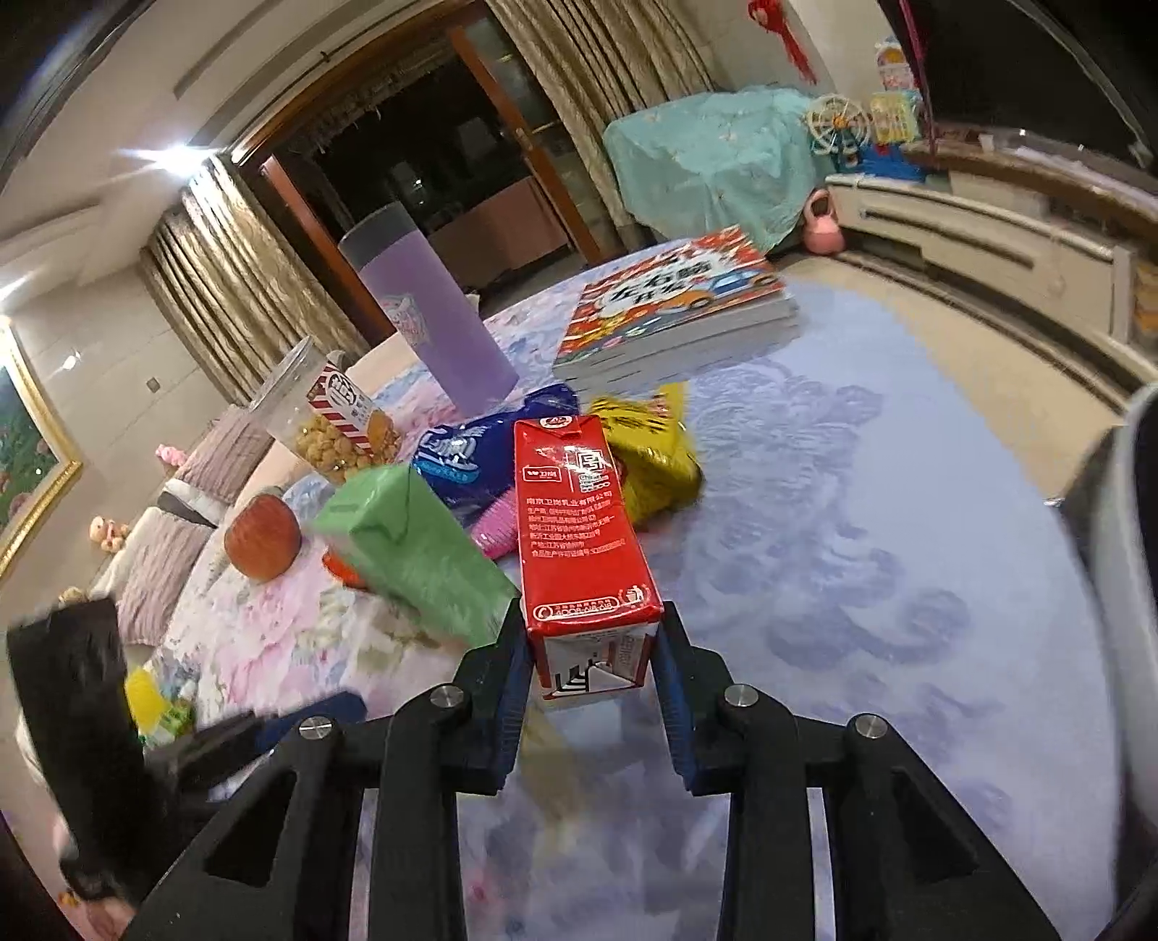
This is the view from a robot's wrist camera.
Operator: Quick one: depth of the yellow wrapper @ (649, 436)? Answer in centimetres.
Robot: 17.0 centimetres.
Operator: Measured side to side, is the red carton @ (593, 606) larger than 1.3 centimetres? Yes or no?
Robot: Yes.
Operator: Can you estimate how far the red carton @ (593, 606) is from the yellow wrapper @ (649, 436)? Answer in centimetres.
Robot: 8.7 centimetres.
